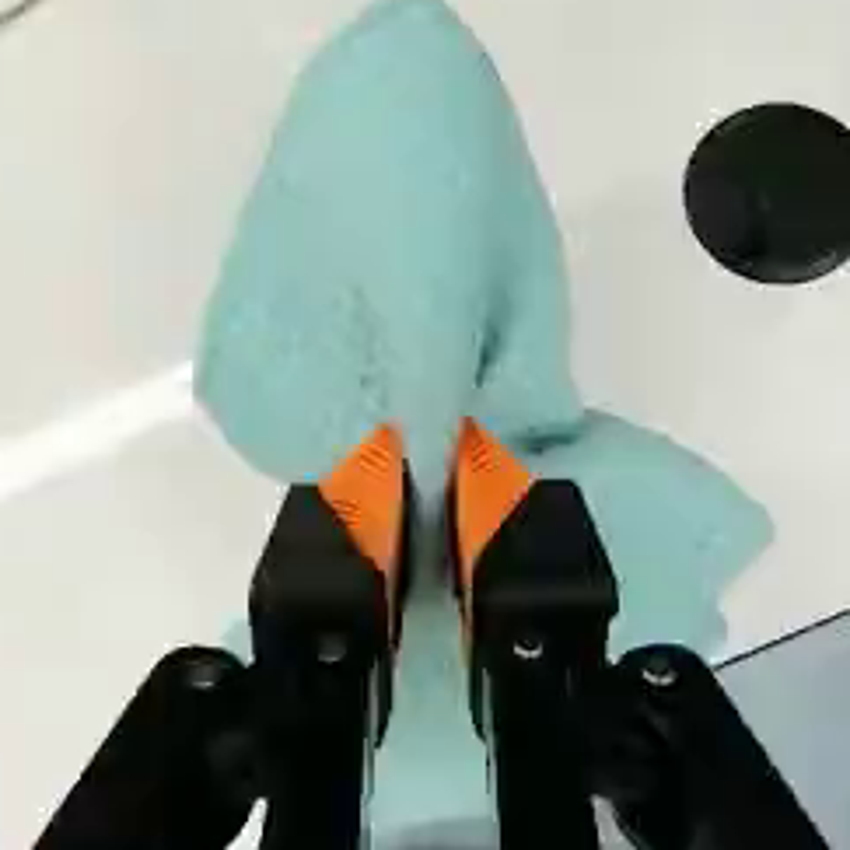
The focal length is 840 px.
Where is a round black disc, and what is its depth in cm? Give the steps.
Pixel: (781, 187)
Endpoints: (780, 106), (780, 281)
Size in the image = 281 - 106 = 175 px
Real size: about 8.5 cm
Depth = focal length * real size / size in the image = 840 * 8.5 / 175 = 40.8 cm
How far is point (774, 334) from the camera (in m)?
0.392
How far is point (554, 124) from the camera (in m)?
0.420
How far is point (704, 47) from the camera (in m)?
0.414
